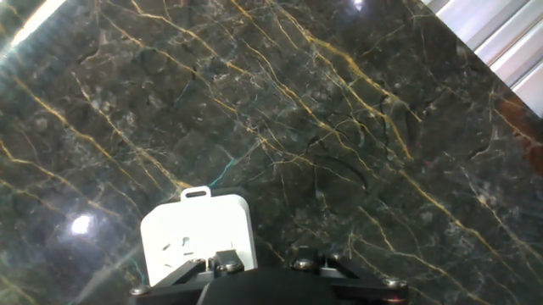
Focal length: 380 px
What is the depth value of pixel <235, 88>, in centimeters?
27.7 cm

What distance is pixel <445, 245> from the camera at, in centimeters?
28.4 cm

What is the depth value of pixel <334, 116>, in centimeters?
27.8 cm

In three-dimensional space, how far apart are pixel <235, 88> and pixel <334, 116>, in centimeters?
7.5 cm

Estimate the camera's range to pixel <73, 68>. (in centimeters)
27.8 cm

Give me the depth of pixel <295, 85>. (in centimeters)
27.6 cm

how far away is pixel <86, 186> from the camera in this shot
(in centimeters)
28.4 cm

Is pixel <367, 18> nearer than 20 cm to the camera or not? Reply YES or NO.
NO

